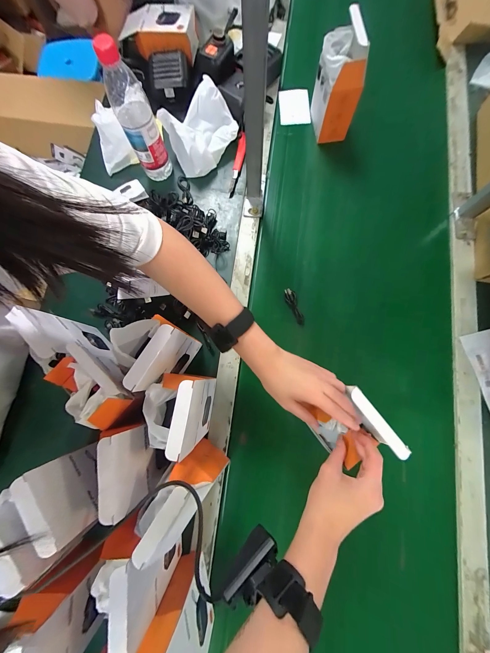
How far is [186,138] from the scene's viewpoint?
49.7 centimetres

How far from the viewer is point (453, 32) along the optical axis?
60.3cm

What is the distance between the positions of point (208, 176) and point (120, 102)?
19.6cm

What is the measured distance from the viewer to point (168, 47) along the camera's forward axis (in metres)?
0.564

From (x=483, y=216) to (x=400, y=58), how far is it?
74.3 centimetres

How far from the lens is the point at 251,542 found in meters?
0.278

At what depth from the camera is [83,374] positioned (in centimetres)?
34.8

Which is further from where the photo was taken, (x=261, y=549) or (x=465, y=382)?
(x=465, y=382)

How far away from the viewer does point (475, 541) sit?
1.332 ft

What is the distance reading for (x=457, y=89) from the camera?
22.88 inches

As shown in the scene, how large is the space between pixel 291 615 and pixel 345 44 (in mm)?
836

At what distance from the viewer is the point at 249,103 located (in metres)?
0.356

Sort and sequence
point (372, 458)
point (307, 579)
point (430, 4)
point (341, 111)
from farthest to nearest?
point (430, 4)
point (341, 111)
point (372, 458)
point (307, 579)

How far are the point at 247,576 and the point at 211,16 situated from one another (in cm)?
106.3

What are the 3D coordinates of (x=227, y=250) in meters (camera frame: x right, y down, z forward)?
(-0.037, -0.164, 0.528)

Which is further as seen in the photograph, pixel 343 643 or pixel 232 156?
pixel 343 643

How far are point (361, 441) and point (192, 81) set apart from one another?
80.1 centimetres

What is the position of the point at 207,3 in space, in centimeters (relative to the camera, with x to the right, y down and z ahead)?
(-8.8, -76.0, 57.9)

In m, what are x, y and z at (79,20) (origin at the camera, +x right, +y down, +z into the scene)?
(-0.446, -0.825, 0.663)

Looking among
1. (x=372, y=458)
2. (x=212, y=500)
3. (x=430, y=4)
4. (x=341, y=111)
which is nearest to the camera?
(x=372, y=458)

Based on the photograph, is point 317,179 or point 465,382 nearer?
point 465,382

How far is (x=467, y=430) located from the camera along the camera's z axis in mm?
440

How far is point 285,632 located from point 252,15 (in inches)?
22.95
